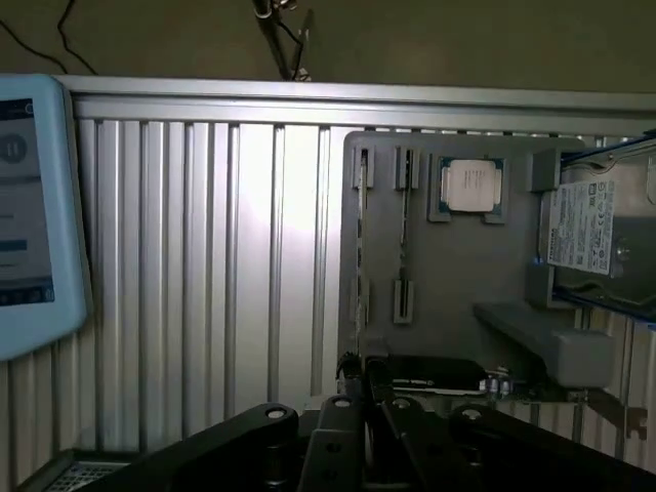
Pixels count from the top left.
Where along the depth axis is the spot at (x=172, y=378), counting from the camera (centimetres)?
36.3 cm.
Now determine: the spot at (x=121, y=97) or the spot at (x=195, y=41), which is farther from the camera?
The spot at (x=195, y=41).
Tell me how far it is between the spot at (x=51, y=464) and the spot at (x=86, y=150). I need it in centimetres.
27.1 cm.
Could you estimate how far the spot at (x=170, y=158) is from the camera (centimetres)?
35.2 cm.
